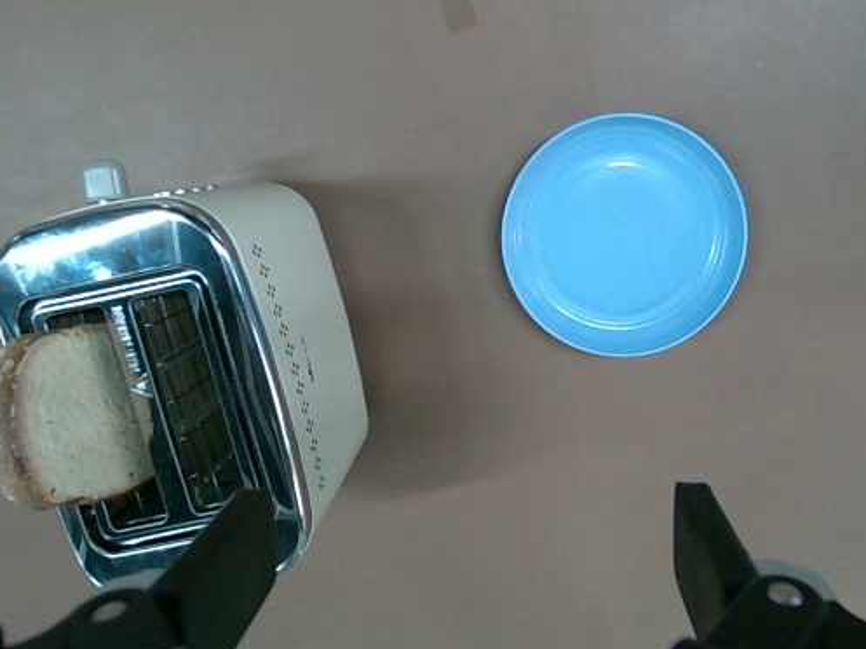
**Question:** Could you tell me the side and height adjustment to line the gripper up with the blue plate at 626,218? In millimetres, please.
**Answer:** 97 millimeters to the right / 47 millimeters up

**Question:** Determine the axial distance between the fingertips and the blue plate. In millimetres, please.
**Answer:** 401 millimeters

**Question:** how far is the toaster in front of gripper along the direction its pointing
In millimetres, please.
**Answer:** 229 millimeters

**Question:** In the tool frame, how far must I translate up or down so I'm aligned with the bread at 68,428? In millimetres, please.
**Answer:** 60 millimeters down

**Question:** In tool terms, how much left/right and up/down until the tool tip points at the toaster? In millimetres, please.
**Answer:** 170 millimeters to the left / 19 millimeters up

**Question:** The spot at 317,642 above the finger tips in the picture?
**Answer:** no

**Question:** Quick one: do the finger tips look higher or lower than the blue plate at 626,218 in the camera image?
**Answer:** lower

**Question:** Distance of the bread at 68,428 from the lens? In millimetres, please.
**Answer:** 375 millimeters

